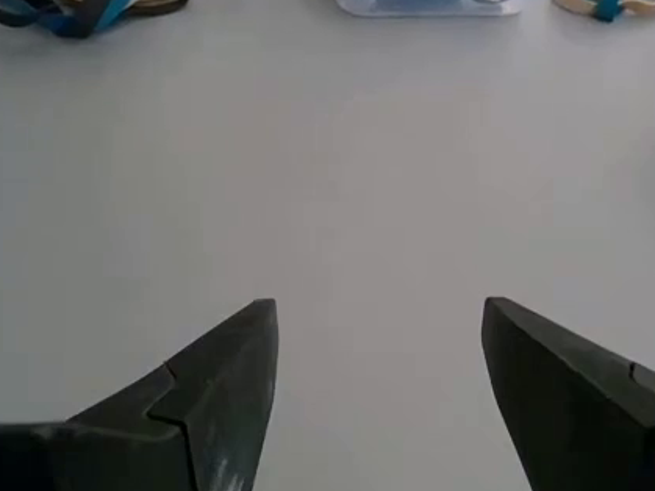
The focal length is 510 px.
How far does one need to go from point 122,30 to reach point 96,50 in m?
0.032

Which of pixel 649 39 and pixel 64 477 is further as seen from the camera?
pixel 649 39

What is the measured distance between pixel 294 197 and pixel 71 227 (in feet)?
0.395

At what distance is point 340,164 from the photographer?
0.317m

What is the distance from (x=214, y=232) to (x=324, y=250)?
0.196ft

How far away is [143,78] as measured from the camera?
1.167 feet

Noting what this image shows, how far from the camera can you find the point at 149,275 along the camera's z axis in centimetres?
25.6

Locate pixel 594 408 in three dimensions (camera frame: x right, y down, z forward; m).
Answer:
(0.036, 0.022, 0.068)

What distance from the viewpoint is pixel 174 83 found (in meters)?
0.355

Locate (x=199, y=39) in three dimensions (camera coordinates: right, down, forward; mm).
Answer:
(-98, -158, 391)

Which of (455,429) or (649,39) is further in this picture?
(649,39)

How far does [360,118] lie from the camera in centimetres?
34.8

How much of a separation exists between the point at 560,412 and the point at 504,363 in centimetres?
2.0

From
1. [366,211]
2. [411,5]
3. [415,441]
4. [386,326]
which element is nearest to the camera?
[415,441]

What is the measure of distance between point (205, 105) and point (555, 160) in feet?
0.780

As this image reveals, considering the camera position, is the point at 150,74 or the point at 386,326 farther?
the point at 150,74

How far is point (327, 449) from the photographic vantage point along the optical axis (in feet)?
0.692

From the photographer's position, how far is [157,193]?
0.291 m

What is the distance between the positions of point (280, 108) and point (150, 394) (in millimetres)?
302

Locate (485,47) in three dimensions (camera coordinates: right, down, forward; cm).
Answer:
(13.3, -16.6, 42.1)

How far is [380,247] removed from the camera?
10.98 inches

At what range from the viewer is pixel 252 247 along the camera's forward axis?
0.272 m

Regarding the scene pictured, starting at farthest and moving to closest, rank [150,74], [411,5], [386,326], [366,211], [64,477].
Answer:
[411,5] > [150,74] > [366,211] > [386,326] > [64,477]
